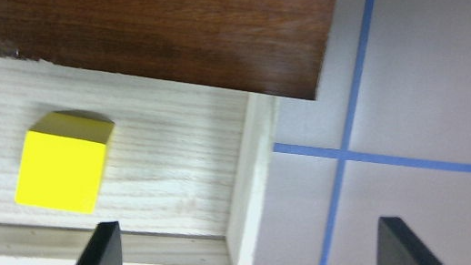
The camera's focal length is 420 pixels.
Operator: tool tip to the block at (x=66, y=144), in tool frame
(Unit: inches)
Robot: left by 4.2 in, then up by 0.1 in, then forward by 4.4 in
